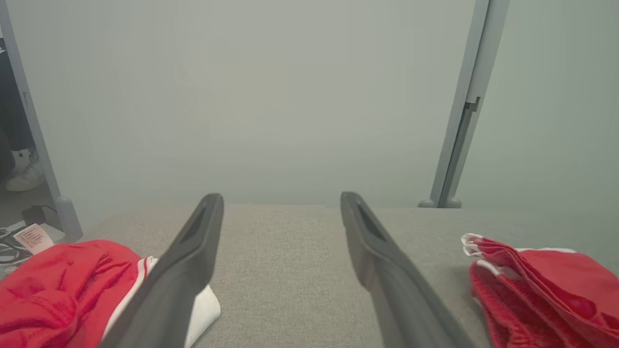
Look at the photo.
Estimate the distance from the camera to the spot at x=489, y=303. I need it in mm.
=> 254 mm
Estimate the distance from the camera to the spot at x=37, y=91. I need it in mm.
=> 611 mm
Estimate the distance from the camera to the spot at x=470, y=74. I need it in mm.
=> 689 mm
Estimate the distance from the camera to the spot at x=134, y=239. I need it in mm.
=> 375 mm
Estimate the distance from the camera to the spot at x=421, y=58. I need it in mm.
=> 661 mm
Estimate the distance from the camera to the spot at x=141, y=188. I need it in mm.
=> 728 mm
